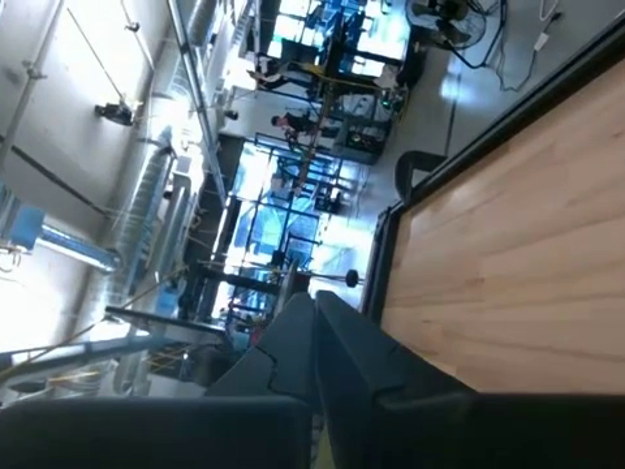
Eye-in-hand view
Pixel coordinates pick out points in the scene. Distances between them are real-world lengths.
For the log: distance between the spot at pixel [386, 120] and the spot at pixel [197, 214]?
around 2.44 meters
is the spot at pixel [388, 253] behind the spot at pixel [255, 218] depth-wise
no
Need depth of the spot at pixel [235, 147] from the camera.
around 5.01 meters
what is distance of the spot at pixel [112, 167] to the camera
around 3.89 meters
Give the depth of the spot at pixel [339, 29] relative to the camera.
around 4.25 meters
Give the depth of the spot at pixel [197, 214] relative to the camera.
around 5.00 meters
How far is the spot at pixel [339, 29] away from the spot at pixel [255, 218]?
around 2.18 meters
